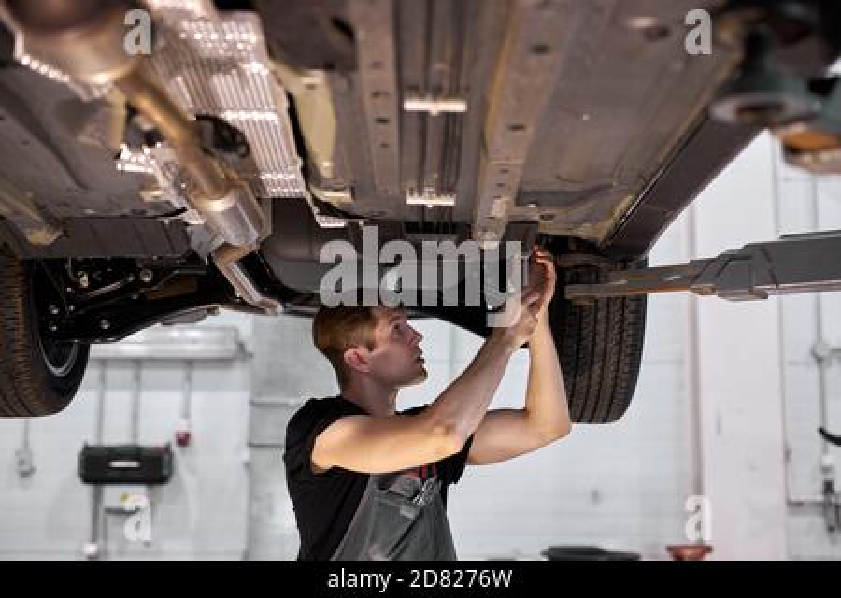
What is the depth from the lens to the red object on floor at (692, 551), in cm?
623.8
